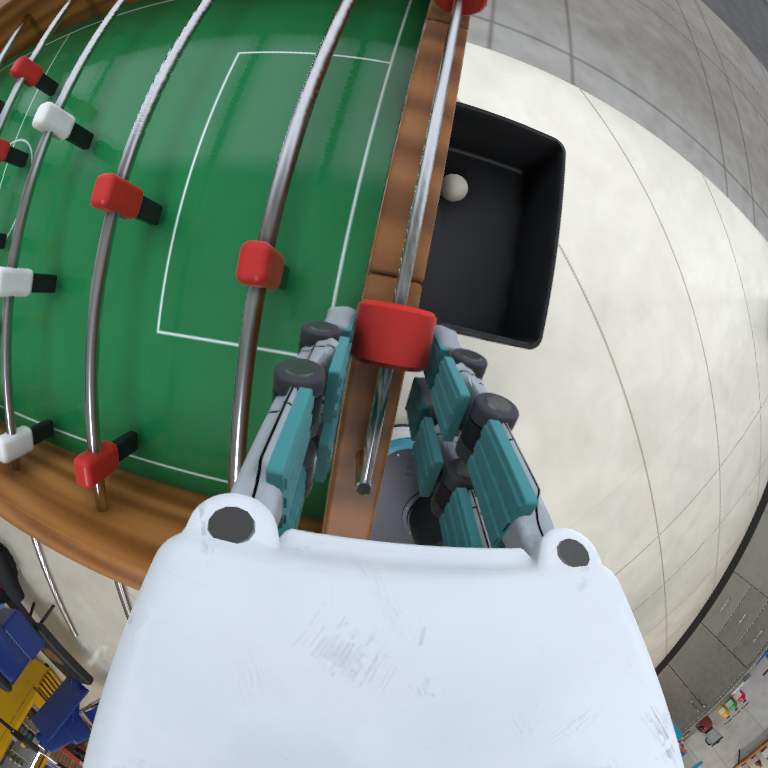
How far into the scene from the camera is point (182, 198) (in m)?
0.276

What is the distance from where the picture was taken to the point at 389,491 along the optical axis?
3.160ft

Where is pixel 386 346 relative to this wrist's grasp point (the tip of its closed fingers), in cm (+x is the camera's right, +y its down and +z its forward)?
(0.1, -1.4, -1.8)

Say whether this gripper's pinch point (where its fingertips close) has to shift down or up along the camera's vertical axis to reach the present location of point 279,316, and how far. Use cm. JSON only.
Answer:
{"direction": "up", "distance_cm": 6.3}

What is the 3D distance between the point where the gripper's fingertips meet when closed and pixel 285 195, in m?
0.163

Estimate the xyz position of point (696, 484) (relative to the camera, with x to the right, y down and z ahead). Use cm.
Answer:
(182.1, 58.6, 137.4)

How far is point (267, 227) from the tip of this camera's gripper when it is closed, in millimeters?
149

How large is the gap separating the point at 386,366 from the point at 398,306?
0.023 metres

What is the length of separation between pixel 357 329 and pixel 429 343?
0.030 m

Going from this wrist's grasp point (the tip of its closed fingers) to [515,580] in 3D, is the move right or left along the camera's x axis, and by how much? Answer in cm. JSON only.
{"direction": "right", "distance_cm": 2.1}

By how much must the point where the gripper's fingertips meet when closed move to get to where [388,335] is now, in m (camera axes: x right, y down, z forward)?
(0.002, -0.018, -0.019)

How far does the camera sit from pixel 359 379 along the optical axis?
0.185 meters

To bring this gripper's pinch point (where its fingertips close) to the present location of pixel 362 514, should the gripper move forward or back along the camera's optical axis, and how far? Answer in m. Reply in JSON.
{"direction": "forward", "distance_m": 0.052}

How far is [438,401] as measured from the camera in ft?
0.409

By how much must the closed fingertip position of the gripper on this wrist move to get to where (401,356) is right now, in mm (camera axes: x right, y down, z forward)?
(7, -10, -17)

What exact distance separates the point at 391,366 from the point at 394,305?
2.3 cm

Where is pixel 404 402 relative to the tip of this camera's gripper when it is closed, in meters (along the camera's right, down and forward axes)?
(0.067, 0.061, 0.975)

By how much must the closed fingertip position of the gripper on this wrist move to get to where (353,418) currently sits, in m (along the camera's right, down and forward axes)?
(-0.017, 0.019, 0.040)

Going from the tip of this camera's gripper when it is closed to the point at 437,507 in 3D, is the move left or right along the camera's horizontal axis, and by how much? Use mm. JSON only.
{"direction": "right", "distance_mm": 19}

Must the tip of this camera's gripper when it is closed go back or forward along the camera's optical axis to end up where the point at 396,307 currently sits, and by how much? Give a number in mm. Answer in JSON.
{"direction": "back", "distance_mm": 20}
